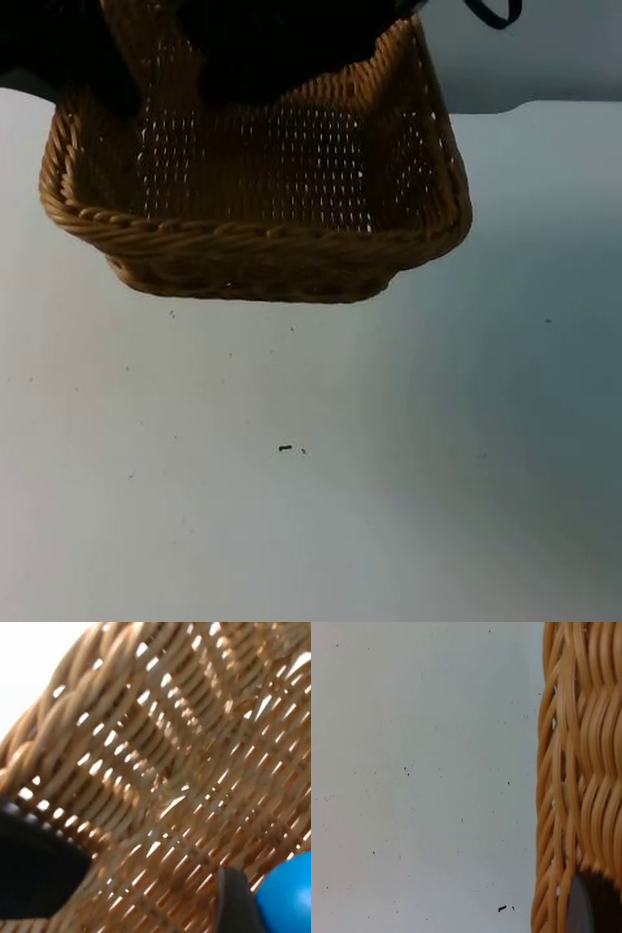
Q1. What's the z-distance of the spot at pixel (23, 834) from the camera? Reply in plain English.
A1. Looks like 0.097 m.

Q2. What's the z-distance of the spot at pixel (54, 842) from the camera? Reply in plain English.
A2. Looks like 0.105 m.

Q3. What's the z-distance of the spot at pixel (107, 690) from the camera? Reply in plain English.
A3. Looks like 0.115 m.

